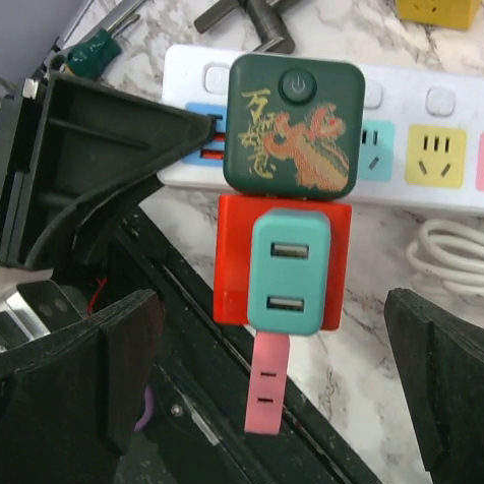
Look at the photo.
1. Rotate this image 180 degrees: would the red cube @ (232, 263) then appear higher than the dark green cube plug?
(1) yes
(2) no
1
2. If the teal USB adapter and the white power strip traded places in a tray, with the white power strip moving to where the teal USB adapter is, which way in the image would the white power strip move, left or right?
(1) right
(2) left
2
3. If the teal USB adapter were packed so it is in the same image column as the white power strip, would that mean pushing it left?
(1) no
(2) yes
1
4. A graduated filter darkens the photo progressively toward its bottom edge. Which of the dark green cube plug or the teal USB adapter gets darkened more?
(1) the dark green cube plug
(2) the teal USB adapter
2
